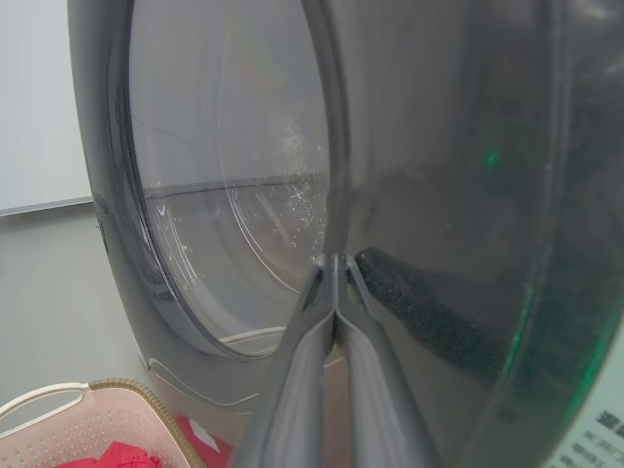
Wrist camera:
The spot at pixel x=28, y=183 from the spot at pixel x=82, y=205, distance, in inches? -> About 11.8 in
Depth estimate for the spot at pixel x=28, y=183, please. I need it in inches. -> About 35.9 in
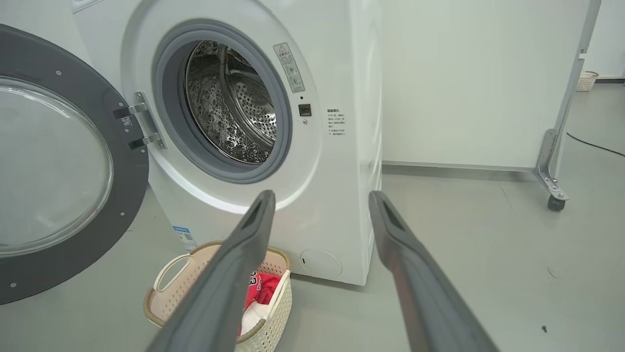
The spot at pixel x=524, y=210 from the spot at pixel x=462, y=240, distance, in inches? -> About 11.9 in
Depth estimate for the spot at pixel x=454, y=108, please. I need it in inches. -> About 34.3 in
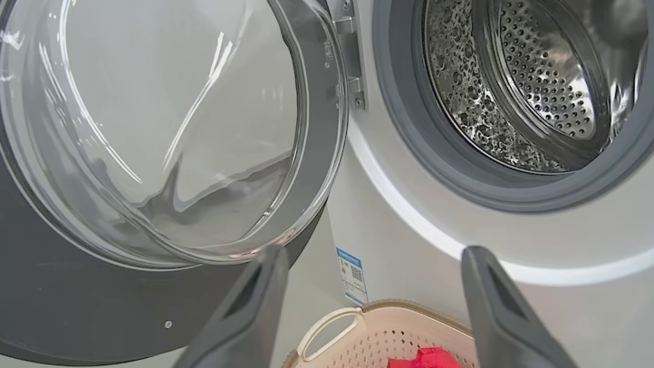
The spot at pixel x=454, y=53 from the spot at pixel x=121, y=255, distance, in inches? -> About 25.2 in
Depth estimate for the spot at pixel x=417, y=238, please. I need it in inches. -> About 23.3 in
